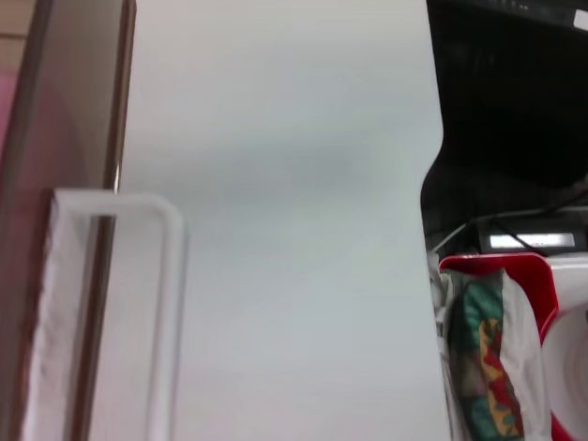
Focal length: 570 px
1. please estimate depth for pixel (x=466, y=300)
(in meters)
~0.756 m
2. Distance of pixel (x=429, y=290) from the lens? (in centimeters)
~40.1 cm
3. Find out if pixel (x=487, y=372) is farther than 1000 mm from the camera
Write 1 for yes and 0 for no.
0
